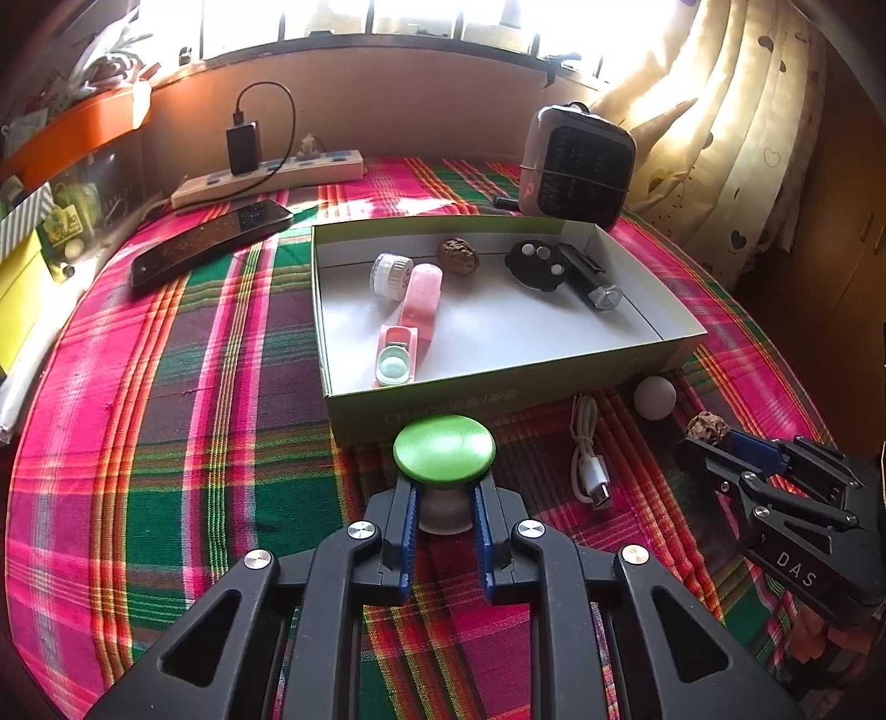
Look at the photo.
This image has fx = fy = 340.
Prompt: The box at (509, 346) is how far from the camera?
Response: Approx. 19.4 centimeters.

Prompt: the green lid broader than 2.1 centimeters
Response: Yep.

